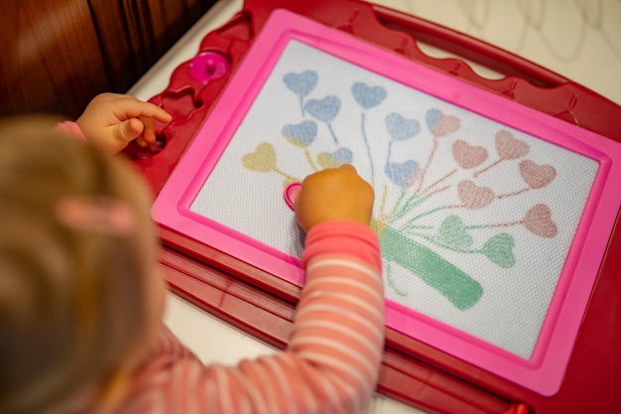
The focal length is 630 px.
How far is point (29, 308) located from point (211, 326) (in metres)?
0.28

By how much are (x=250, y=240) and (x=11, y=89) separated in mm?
237

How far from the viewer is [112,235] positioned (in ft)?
0.91

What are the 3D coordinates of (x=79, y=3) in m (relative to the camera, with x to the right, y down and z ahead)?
(-0.20, -0.18, 0.54)

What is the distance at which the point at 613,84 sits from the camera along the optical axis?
669mm

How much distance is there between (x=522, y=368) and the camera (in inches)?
20.1

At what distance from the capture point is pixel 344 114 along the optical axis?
617 mm

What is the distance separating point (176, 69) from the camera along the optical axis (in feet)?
2.11

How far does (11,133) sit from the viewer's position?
29 centimetres

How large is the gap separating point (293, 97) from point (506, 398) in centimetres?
34

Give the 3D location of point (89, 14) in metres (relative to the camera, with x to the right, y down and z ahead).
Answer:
(-0.20, -0.17, 0.56)

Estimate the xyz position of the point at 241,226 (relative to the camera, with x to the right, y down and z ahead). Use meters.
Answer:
(-0.06, 0.02, 0.56)

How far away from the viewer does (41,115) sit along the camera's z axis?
1.88ft

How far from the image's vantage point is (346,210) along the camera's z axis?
50 centimetres

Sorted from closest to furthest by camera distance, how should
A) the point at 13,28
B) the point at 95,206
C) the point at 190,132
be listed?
the point at 95,206
the point at 13,28
the point at 190,132

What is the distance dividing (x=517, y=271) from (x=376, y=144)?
6.9 inches

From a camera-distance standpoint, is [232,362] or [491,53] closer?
[232,362]

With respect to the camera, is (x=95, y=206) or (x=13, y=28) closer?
(x=95, y=206)

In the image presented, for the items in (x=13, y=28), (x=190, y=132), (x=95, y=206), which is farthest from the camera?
(x=190, y=132)

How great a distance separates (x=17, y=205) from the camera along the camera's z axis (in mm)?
265

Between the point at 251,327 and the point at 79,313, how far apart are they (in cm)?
27

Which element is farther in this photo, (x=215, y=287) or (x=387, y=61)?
(x=387, y=61)

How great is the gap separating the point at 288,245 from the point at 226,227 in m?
0.06
